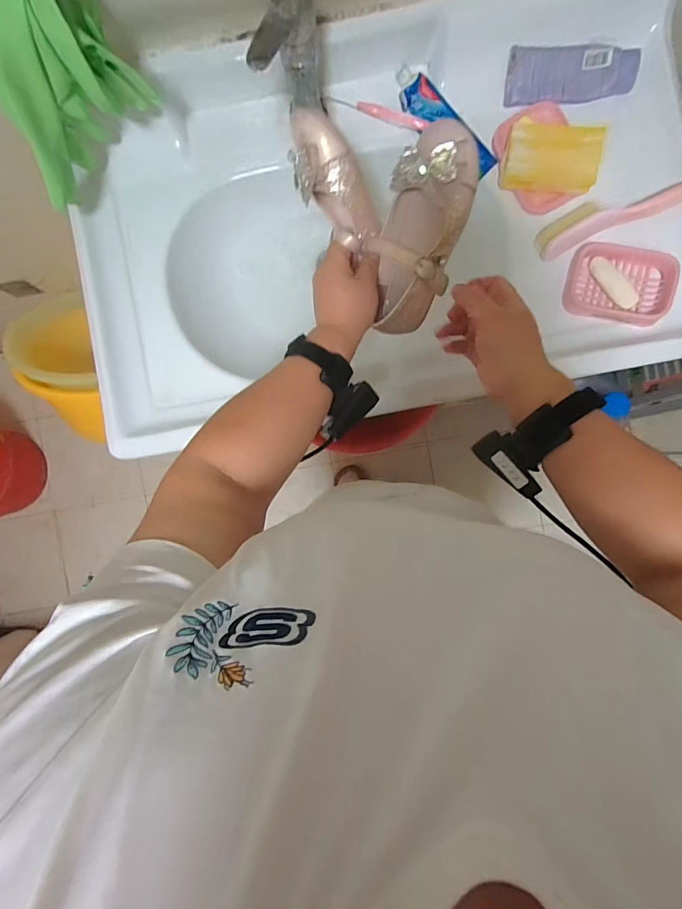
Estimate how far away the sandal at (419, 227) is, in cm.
43.3
